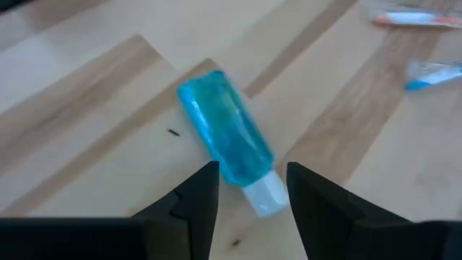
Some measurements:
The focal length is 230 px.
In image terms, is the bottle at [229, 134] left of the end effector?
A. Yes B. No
A.
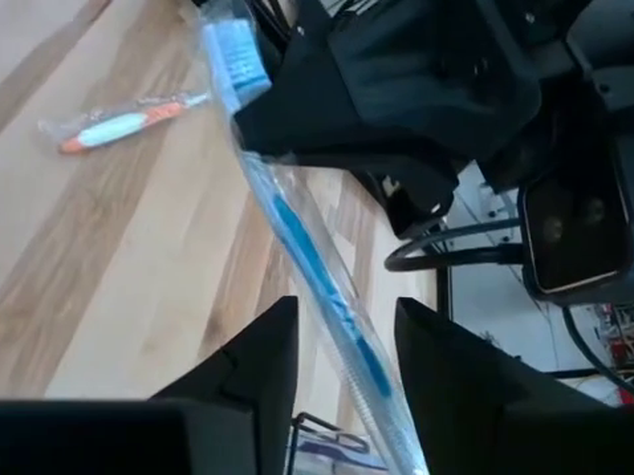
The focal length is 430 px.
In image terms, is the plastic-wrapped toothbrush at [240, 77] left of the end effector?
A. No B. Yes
B.
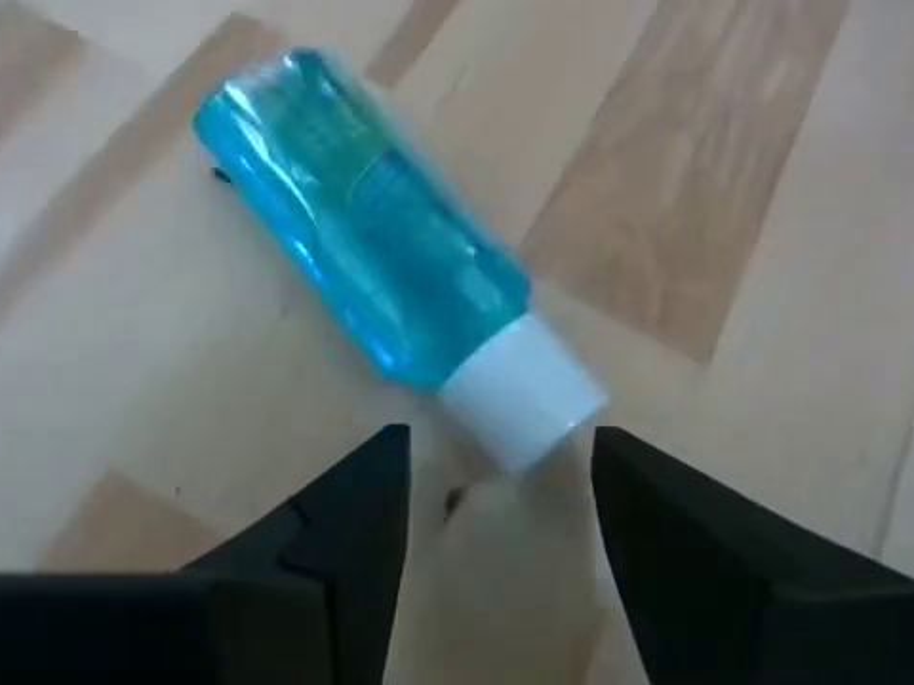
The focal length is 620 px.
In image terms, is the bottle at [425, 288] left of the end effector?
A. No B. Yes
B.
